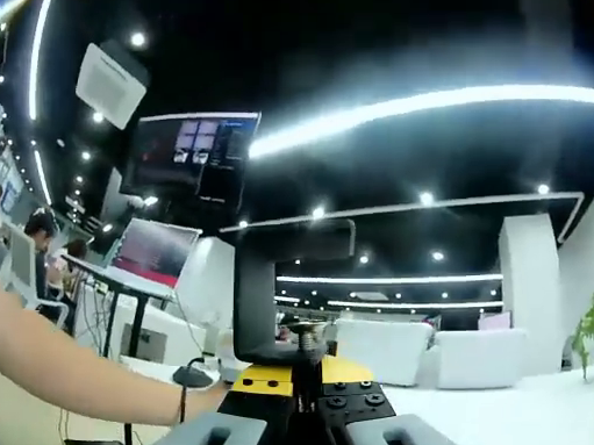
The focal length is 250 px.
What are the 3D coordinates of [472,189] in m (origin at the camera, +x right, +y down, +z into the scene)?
(2.294, -0.469, 2.624)

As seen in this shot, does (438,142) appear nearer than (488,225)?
Yes

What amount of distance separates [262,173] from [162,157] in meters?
2.763

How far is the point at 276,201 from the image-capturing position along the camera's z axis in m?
4.103

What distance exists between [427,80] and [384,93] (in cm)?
45.0

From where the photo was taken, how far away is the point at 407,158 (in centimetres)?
265.3

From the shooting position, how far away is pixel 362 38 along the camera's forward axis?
5.234 ft

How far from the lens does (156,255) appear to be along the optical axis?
2.449 ft

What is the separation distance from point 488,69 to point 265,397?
253.1 centimetres

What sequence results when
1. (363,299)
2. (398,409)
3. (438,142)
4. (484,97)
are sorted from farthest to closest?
(363,299), (438,142), (484,97), (398,409)

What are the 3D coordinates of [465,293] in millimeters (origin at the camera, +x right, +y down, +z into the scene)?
(4098, 1686, 4793)

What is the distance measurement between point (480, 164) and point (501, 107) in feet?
2.799

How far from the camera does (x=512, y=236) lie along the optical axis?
2.282 m

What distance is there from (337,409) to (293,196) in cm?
386.7

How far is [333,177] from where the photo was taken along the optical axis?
3.299m

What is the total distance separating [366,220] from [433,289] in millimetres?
2908

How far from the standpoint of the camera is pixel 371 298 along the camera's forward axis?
542.7 centimetres

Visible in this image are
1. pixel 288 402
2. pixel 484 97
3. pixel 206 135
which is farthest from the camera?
pixel 484 97

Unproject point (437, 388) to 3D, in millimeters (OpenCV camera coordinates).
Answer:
(554, 659, 694)

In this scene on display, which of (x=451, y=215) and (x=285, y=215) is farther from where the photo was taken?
(x=285, y=215)

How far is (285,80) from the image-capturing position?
2164 mm

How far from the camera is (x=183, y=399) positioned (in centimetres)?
20.7

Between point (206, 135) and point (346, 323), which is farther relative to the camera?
point (346, 323)
